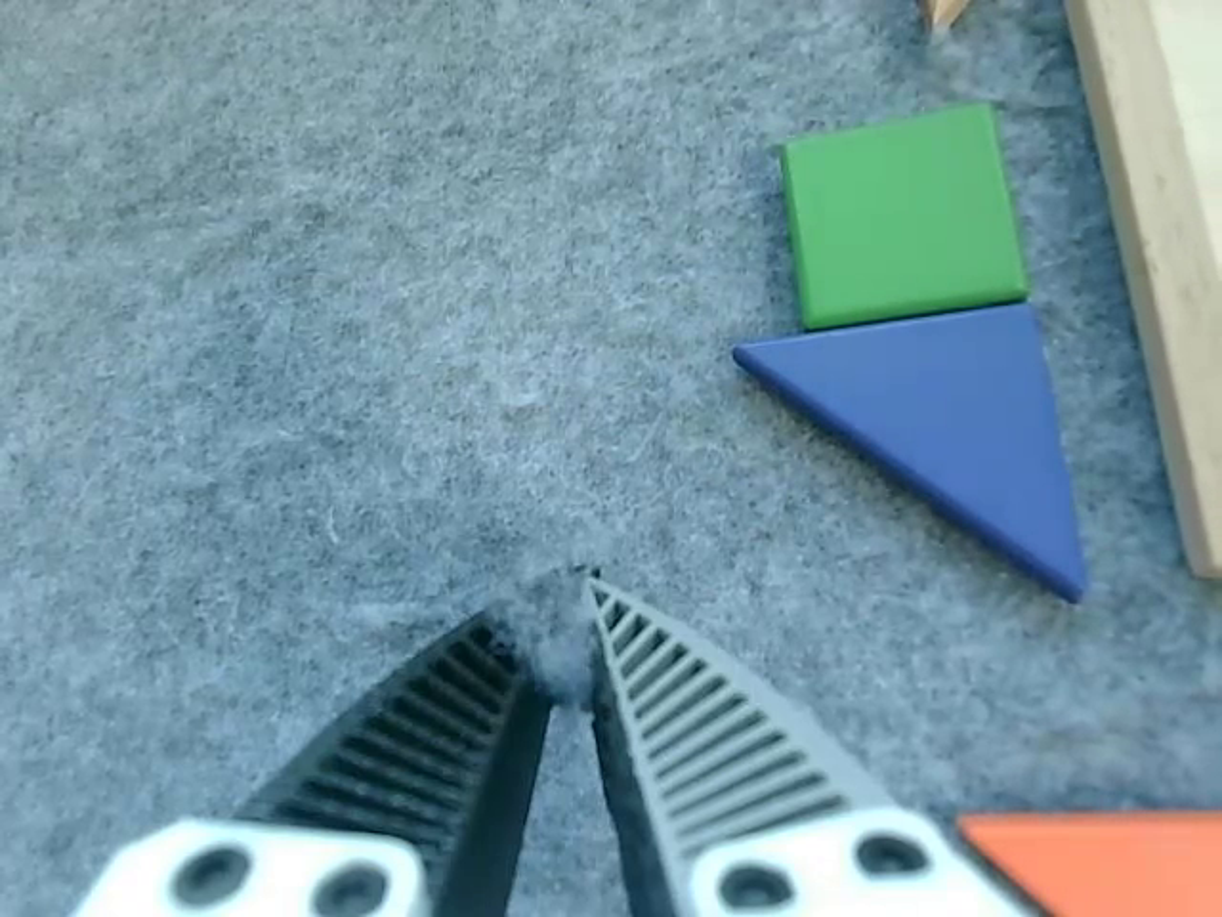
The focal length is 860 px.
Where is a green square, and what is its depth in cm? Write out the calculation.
Pixel: (902, 209)
Opposite edges: (888, 123), (917, 314)
Apparent size = √((917 - 888)² + (314 - 123)²) = 193 px
Real size ≈ 3.3 cm
Depth = focal length · real size / apparent size = 860 · 3.3 / 193 = 14.7 cm
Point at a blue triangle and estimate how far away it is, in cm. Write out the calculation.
Pixel: (944, 396)
Opposite edges: (902, 481), (1026, 306)
Apparent size = √((1026 - 902)² + (481 - 306)²) = 214 px
Real size ≈ 3.3 cm
Depth = focal length · real size / apparent size = 860 · 3.3 / 214 = 13.3 cm
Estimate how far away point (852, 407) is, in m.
0.136
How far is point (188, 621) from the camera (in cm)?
16.9
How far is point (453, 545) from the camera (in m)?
0.159
